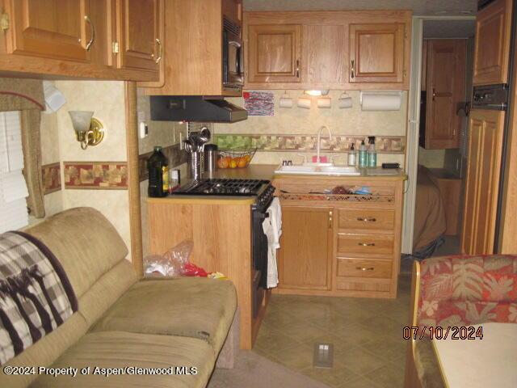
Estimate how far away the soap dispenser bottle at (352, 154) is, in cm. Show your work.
Opposite edges: (352, 142), (352, 166)
Physical size ≈ 20.4 cm
Apparent size = 166 - 142 = 24 px
Focal length ≈ 540 px
Depth = focal length * physical size / apparent size = 540 * 20.4 / 24 = 459.0 cm
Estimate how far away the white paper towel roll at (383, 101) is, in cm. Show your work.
Opposite edges: (360, 101), (401, 101)
Physical size ≈ 34.4 cm
Apparent size = 401 - 360 = 41 px
Depth = focal length * physical size / apparent size = 540 * 34.4 / 41 = 453.1 cm
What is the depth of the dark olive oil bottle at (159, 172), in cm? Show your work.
Opposite edges: (157, 146), (159, 197)
Physical size ≈ 30.4 cm
Apparent size = sqrt((159 - 157)^2 + (197 - 146)^2) = 51 px
Depth = focal length * physical size / apparent size = 540 * 30.4 / 51 = 321.9 cm
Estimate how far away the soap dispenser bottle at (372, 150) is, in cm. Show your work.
Opposite edges: (372, 135), (372, 167)
Physical size ≈ 26.9 cm
Apparent size = 167 - 135 = 32 px
Depth = focal length * physical size / apparent size = 540 * 26.9 / 32 = 453.9 cm
